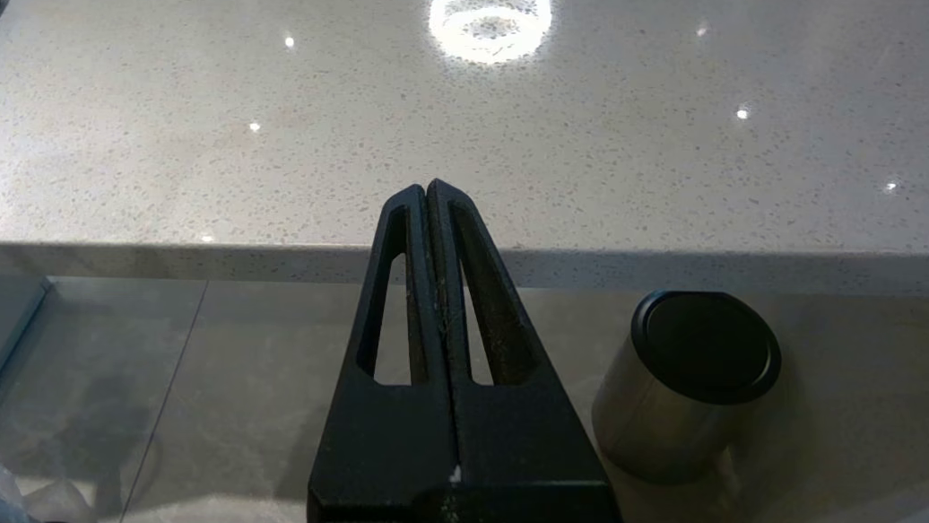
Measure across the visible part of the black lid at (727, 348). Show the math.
Physical span ≈ 20.0 cm
Endpoints: (635, 348), (778, 348)
Span in pixels = 778 − 635 = 143 px
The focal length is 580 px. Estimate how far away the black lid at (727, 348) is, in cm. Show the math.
Depth = focal length × physical span / span in pixels = 580 × 20.0 / 143 = 81.1 cm
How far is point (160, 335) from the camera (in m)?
1.28
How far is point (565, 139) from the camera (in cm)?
38.2
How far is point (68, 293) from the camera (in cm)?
137.4
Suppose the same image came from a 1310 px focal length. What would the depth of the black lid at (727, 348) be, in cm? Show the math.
Depth = focal length × physical span / span in pixels = 1310 × 20.0 / 143 = 183.2 cm
